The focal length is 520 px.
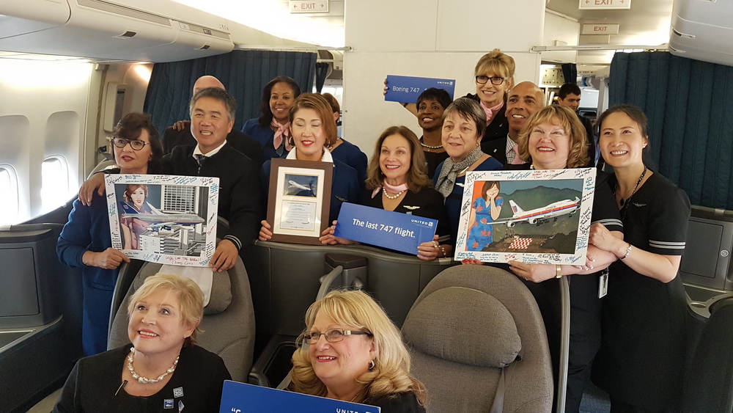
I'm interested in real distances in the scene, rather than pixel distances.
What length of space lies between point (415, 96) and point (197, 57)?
9.73ft

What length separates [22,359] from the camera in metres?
3.87

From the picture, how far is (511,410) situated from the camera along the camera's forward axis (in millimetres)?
2227

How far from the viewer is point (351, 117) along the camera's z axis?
661cm

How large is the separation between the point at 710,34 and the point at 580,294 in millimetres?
2132

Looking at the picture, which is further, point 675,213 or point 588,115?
point 588,115

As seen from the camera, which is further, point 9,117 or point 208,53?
point 208,53

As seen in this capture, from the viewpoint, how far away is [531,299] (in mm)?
2361

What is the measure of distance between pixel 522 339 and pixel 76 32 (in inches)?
138

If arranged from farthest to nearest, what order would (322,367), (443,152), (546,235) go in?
(443,152) > (546,235) > (322,367)

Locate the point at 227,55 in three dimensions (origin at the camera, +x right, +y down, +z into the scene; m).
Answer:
(-1.76, -1.91, 6.64)

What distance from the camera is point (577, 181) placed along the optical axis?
2471 mm

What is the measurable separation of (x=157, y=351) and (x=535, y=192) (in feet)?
6.03

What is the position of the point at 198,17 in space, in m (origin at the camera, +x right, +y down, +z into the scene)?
(-1.72, -1.92, 5.35)

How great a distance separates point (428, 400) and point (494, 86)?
8.46 ft

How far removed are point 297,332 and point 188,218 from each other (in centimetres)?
93

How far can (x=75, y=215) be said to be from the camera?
327 centimetres

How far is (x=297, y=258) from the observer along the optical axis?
119 inches

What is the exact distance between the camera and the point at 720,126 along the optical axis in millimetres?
5320

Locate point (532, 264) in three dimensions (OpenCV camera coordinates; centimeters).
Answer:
(80, 28, 253)

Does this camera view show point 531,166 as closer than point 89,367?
No

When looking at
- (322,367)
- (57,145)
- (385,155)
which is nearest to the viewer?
(322,367)

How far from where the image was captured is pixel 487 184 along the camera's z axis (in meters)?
2.61
